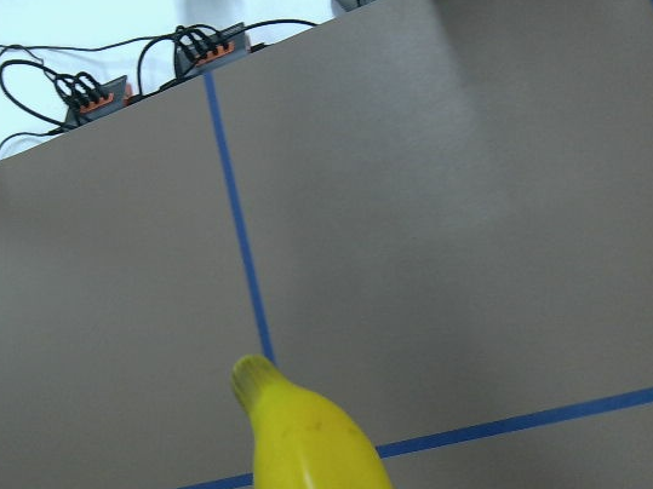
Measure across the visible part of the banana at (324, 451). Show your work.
True span ≈ 3.3 cm
Edges: (254, 465), (370, 443)
Span in the image = √((370 - 254)² + (465 - 443)²) = 118 px
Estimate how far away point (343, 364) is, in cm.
48.3
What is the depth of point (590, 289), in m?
0.43
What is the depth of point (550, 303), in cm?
43.8
